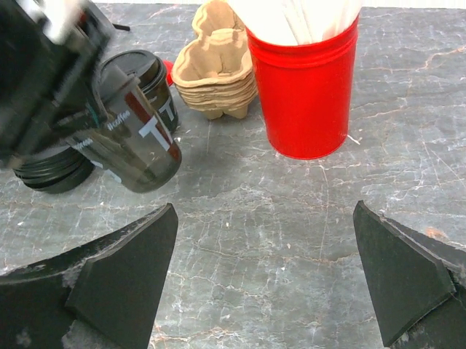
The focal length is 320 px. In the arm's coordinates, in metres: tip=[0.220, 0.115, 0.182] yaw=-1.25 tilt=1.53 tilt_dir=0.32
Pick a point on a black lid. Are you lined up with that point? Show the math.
Black lid: pixel (137, 62)
Going straight down, the gripper lands at: (293, 306)
Gap right in the picture ≈ -0.168 m
Gap up in the picture ≈ 0.265 m
Picture right, in the arm's axes = (cos(yaw), sin(yaw)) = (cos(-1.25), sin(-1.25)) = (0.315, -0.949)
Picture up, in the arm's axes = (-sin(yaw), cos(yaw)) = (0.949, 0.315)
Move = gap right × picture right + gap up × picture up = -0.168 × (0.315, -0.949) + 0.265 × (0.949, 0.315) = (0.199, 0.243) m
Target = tip + move = (0.220, 0.115) + (0.199, 0.243) = (0.419, 0.358) m
Length of the move = √(0.199² + 0.243²) = 0.314 m
Lined up (within 0.02 m)? 0.314 ≥ 0.02, so no
